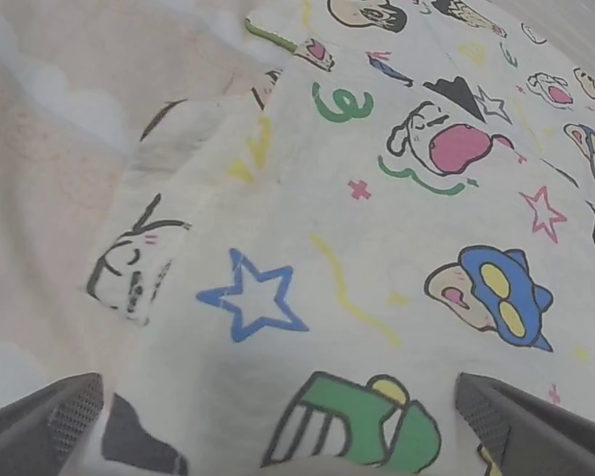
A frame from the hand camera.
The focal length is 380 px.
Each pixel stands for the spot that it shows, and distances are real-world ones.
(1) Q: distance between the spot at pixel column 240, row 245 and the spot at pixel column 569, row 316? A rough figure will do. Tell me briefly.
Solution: Estimated: 13 cm.
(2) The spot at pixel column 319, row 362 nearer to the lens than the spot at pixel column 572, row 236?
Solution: Yes
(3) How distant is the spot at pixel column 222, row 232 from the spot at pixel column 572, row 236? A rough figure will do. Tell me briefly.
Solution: My estimate is 15 cm.
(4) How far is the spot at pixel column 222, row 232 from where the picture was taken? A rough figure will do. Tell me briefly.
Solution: 9 cm, roughly.
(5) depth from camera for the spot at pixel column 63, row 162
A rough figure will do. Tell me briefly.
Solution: About 10 cm.
